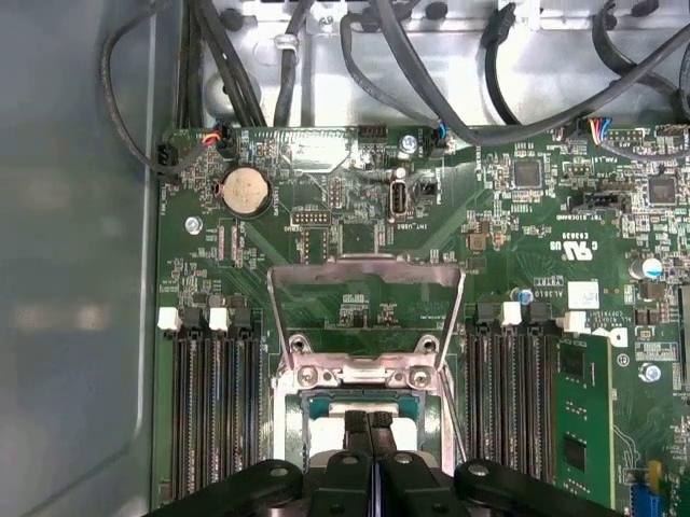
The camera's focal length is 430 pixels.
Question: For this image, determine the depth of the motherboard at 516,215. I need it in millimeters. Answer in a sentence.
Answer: The camera is 185 mm from the motherboard at 516,215.

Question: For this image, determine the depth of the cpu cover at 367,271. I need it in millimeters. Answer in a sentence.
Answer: The camera is 179 mm from the cpu cover at 367,271.

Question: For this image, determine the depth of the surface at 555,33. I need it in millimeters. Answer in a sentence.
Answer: The camera is 205 mm from the surface at 555,33.

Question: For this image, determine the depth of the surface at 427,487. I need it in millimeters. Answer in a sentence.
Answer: The camera is 95 mm from the surface at 427,487.

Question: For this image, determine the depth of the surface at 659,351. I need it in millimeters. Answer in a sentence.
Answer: The camera is 179 mm from the surface at 659,351.

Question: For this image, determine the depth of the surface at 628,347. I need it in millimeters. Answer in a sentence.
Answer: The camera is 180 mm from the surface at 628,347.

